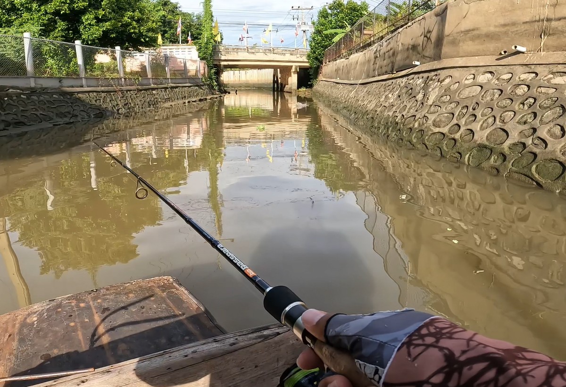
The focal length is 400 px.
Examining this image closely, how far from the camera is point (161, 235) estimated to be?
3967 mm

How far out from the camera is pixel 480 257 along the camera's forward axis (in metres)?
3.44

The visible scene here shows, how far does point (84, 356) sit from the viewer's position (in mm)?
2012

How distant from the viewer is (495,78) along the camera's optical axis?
725 centimetres

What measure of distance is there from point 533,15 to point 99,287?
799 centimetres

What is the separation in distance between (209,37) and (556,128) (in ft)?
113

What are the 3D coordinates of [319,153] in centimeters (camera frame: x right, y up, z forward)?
(74, 82, 830)

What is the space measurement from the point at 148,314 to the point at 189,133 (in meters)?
9.41

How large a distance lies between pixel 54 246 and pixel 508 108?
656cm

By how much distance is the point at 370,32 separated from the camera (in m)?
18.4

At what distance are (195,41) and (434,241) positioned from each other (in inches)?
1645

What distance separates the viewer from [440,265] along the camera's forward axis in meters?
3.34

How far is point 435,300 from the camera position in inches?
112

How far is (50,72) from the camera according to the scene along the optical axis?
1335 centimetres

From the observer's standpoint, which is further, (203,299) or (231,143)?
(231,143)

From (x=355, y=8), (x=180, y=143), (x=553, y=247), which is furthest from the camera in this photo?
(x=355, y=8)

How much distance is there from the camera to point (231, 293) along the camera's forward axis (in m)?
2.96

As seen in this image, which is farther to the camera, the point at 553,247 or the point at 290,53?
the point at 290,53

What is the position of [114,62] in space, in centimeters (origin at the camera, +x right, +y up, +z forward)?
(-736, 571, 1764)

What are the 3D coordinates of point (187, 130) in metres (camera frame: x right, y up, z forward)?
(-2.83, 1.84, 11.91)

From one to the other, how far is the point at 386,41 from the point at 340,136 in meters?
5.44

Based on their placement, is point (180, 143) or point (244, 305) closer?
point (244, 305)

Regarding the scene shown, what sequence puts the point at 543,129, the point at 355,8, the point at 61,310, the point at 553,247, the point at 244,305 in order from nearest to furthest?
1. the point at 61,310
2. the point at 244,305
3. the point at 553,247
4. the point at 543,129
5. the point at 355,8
